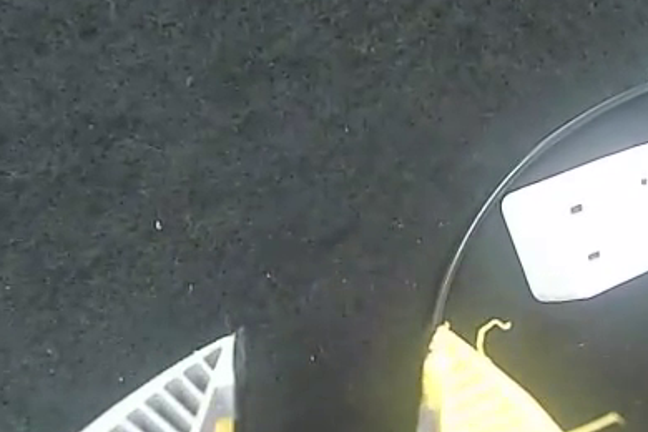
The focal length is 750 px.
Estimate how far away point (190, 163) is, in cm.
17.4
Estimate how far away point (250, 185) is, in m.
0.177
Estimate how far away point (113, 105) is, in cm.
17.2
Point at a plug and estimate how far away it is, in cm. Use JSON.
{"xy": [622, 215], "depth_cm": 17.8}
